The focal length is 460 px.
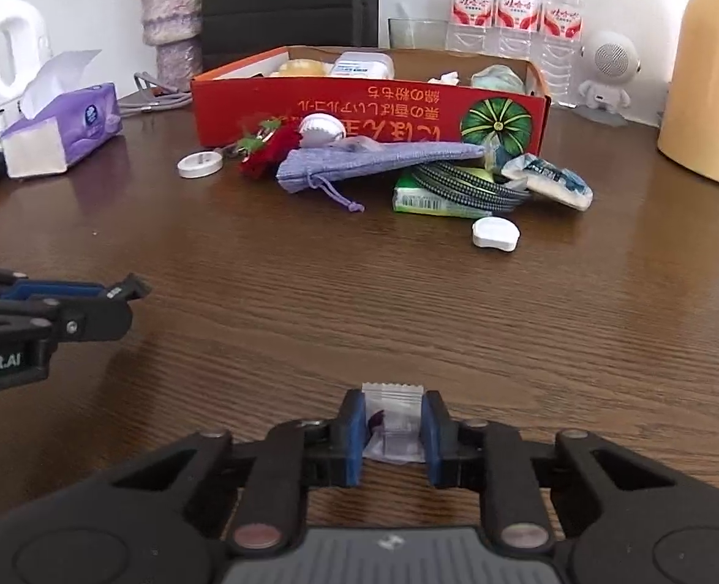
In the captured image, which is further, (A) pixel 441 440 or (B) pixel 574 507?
(A) pixel 441 440

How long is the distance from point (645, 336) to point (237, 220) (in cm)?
26.1

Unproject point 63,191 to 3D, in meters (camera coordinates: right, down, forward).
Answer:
(-0.292, -0.097, 0.372)

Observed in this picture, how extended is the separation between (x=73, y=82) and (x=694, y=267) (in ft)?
2.178

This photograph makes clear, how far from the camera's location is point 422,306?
0.226 metres

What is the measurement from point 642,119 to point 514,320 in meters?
0.562

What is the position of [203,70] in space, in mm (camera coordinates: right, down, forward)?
(-249, -345, 625)

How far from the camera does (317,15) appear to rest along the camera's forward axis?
1.746ft

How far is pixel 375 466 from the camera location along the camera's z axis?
156 mm

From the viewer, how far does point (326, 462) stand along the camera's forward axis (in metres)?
0.090

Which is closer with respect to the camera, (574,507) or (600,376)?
(574,507)

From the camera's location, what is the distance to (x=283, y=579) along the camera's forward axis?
1.88 inches

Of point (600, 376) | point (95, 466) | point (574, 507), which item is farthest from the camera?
point (600, 376)

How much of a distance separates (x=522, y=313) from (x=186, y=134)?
1.382 feet

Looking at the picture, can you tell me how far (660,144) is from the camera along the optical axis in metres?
0.437

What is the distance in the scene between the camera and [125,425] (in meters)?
0.168

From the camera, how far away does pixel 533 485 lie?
0.222 feet

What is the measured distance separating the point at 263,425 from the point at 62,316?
90 mm

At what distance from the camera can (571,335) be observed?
20.5 centimetres

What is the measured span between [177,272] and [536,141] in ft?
0.933

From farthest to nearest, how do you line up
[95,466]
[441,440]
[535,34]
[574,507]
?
[535,34], [95,466], [441,440], [574,507]

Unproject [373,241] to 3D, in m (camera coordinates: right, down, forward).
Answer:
(0.008, -0.030, 0.274)

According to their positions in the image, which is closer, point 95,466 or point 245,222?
point 95,466
